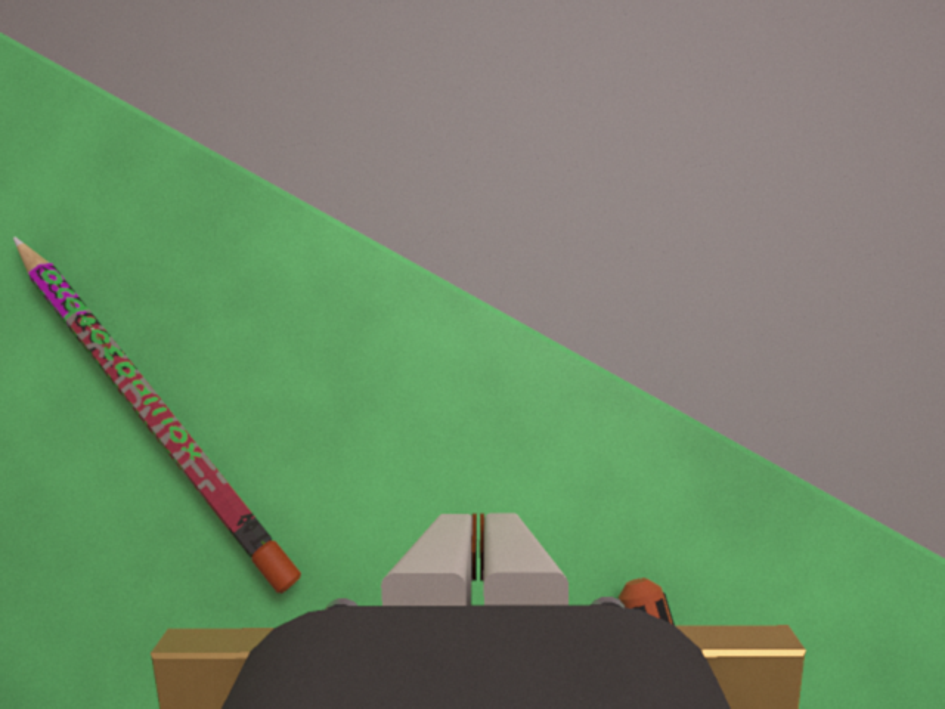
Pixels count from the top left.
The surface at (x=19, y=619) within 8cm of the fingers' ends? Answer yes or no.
no
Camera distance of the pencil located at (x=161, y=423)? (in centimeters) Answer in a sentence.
Measured from the camera, the pencil located at (x=161, y=423) is 19.2cm away.
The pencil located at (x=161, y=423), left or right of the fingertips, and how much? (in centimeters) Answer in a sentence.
The off-center distance of the pencil located at (x=161, y=423) from the gripper centerline is 9.2cm to the left.
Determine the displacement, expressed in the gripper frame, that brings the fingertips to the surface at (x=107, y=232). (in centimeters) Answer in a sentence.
My fingers reach the surface at (x=107, y=232) once I move 11.7cm to the left, 5.3cm up and 8.8cm forward.
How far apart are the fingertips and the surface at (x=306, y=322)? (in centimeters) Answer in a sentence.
The straight-line distance between the gripper tips and the surface at (x=306, y=322) is 9.7cm.
